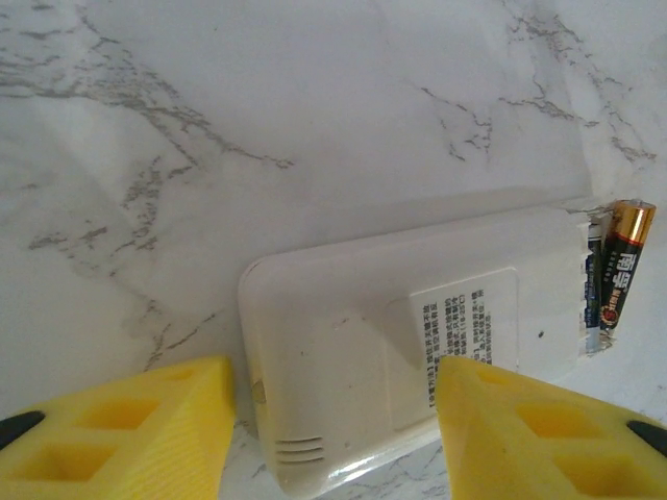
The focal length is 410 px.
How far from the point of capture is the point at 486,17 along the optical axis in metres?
0.11

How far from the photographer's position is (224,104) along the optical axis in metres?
0.09

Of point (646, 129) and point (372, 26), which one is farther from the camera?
point (646, 129)

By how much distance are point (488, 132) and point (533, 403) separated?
77mm

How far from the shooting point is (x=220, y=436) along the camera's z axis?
0.279ft

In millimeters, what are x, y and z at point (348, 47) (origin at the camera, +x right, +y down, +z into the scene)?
(4, -47, 95)

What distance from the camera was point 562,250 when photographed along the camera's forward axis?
11.2 centimetres

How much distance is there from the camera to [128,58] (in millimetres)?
76

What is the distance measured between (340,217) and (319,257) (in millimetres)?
16

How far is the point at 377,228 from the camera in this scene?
105 mm

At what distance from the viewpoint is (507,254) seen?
103 mm

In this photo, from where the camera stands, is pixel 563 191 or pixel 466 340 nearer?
pixel 466 340

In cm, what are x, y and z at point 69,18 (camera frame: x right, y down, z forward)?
(-4.6, -4.1, 7.1)

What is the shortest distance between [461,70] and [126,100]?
84mm

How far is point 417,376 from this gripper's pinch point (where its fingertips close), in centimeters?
1.9

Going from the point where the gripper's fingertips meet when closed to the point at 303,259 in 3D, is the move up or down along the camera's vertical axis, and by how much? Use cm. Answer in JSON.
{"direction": "up", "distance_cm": 2.7}

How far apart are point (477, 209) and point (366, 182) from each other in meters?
0.04

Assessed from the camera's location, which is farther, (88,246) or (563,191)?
(563,191)

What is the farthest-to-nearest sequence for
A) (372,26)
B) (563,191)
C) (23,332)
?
(563,191) > (372,26) > (23,332)

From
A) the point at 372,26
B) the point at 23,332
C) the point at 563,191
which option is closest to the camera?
the point at 23,332

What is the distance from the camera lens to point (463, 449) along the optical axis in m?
0.08

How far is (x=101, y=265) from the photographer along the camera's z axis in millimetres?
78

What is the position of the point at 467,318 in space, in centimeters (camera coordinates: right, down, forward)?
(3.3, 1.7, 9.8)

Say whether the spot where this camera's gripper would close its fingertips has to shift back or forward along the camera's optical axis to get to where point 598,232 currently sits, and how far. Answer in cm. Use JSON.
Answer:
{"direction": "forward", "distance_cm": 3.0}

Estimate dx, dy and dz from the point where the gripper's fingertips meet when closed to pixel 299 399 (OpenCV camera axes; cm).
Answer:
(-0.8, 0.1, -1.3)

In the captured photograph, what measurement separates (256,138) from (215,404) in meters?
0.06

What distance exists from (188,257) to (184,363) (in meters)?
0.02
